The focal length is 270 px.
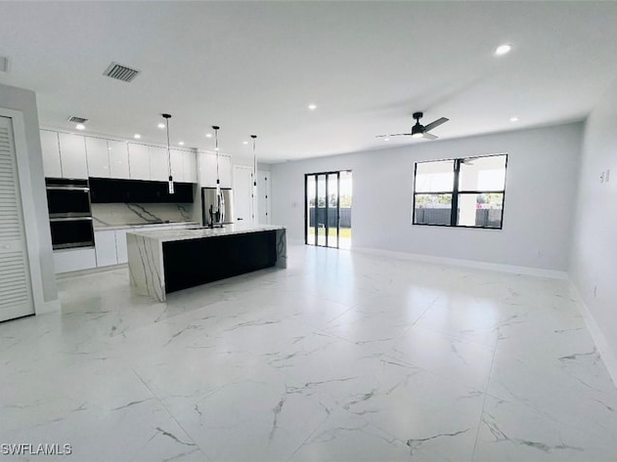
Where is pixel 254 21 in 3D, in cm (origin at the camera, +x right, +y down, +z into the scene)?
(-40, -158, 206)

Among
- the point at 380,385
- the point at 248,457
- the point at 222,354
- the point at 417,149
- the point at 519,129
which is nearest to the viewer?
the point at 248,457

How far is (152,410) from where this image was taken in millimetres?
1840

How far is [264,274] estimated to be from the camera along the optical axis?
5255mm

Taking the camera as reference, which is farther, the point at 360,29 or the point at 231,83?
the point at 231,83

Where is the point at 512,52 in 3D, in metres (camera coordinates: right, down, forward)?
(1.84, -1.61, 2.44)

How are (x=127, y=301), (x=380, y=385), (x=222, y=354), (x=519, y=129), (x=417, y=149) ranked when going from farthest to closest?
(x=417, y=149) > (x=519, y=129) > (x=127, y=301) > (x=222, y=354) > (x=380, y=385)

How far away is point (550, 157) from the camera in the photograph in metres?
4.89

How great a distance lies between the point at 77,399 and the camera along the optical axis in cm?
195

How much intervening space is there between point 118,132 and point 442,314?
648 centimetres

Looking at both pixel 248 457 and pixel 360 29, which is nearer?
pixel 248 457

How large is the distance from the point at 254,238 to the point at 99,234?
10.1 ft

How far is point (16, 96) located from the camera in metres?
3.20

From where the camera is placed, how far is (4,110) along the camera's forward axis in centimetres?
312

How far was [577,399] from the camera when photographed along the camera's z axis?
1936 millimetres

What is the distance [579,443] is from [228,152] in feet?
25.4

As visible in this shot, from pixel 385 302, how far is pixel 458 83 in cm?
284

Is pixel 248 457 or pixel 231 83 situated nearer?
pixel 248 457

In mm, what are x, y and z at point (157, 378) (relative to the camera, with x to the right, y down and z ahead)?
(-1197, 1176, 2175)

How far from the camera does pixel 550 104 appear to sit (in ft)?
12.3

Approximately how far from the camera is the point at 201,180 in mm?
7048

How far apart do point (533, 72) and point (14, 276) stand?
6.30 metres

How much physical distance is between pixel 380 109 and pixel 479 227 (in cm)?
354
